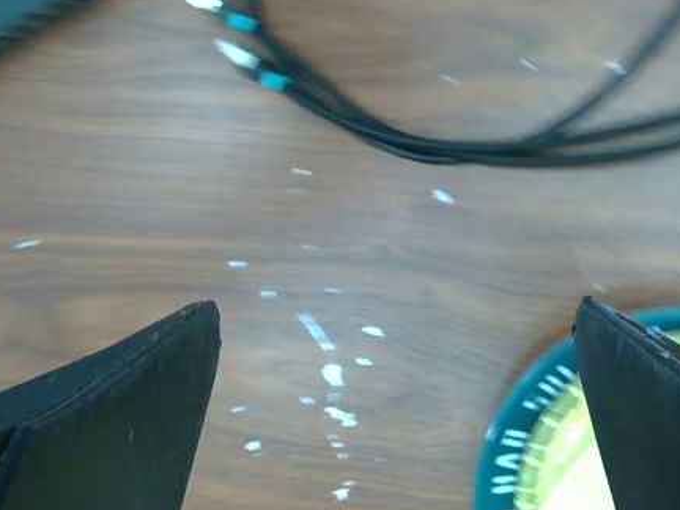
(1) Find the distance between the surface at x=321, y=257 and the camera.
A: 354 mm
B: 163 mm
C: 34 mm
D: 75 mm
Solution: A
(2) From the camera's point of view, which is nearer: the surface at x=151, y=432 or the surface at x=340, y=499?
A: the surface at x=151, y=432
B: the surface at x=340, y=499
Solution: A
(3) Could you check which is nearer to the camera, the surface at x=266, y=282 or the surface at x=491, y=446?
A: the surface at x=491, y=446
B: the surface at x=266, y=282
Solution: A
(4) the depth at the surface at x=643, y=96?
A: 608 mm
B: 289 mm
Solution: B
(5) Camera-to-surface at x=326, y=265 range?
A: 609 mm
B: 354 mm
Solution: B
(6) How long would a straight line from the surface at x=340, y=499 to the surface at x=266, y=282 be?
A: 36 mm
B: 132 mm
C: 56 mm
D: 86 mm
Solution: B
